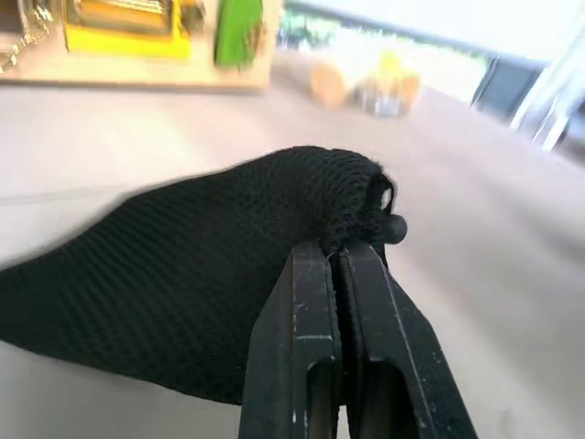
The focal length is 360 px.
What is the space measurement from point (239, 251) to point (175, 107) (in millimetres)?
243

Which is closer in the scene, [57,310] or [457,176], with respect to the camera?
[57,310]

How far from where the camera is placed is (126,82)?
1.014ft

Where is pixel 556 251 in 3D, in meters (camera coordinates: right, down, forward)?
(0.236, 0.027, 0.321)

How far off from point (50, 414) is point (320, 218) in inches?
4.21

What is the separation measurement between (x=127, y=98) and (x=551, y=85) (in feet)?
4.944

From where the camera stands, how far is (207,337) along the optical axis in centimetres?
10.4

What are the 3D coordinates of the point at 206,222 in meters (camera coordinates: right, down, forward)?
(-0.030, 0.001, 0.124)

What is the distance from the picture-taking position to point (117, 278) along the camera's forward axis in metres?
0.131

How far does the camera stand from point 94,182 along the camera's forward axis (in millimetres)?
212

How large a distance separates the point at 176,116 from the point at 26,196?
5.63 inches

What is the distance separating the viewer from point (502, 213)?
349mm

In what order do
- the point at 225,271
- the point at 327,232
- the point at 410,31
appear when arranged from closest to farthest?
the point at 327,232, the point at 225,271, the point at 410,31

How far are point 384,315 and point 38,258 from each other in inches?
5.56

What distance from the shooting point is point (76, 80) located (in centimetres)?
28.6

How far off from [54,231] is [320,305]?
0.165 metres

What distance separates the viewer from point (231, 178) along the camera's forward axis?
5.00 inches

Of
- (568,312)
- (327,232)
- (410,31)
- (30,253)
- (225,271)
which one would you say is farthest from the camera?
(410,31)

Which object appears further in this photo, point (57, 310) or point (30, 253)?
point (30, 253)

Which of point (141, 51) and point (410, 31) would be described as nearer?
point (141, 51)

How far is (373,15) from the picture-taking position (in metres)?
0.856

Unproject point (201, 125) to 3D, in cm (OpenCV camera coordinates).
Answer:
(-7.7, -8.0, 30.3)

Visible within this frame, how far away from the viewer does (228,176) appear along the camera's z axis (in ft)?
0.423
